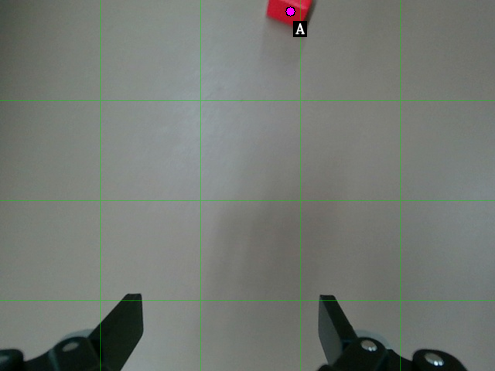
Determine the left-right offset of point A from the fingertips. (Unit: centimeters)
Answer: right 6.0
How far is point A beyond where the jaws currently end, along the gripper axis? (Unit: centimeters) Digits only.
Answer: 22.7
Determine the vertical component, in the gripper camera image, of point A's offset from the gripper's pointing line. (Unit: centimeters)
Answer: up 26.2
